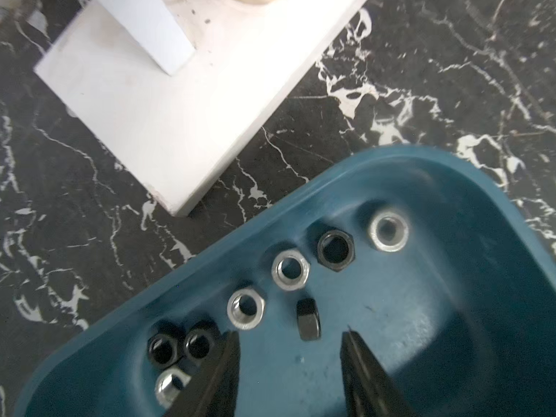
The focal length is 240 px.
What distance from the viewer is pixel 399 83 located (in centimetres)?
16.2

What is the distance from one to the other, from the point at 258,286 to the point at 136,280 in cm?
9.0

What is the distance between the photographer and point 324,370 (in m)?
0.158

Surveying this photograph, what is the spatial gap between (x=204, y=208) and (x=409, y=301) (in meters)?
0.150

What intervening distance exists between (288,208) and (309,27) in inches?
4.99

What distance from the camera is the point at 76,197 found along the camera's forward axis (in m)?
0.195

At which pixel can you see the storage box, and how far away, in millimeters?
[495, 193], 91 millimeters

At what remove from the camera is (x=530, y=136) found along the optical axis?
0.148 meters

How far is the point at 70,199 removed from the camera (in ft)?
0.640

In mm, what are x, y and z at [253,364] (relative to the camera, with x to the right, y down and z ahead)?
(-16, 97, 165)

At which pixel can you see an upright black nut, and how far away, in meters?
(308, 319), 0.142 meters

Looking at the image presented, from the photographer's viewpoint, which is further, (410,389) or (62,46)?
(62,46)

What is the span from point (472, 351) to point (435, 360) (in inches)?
0.91

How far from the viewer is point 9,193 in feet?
0.668

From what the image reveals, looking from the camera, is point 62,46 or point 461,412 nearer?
point 461,412

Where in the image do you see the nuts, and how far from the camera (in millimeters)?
(290, 269), 164 millimeters

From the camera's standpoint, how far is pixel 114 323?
0.113 meters

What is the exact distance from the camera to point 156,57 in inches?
6.14

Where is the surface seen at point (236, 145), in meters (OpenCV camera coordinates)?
(-0.028, -0.040, 0.167)
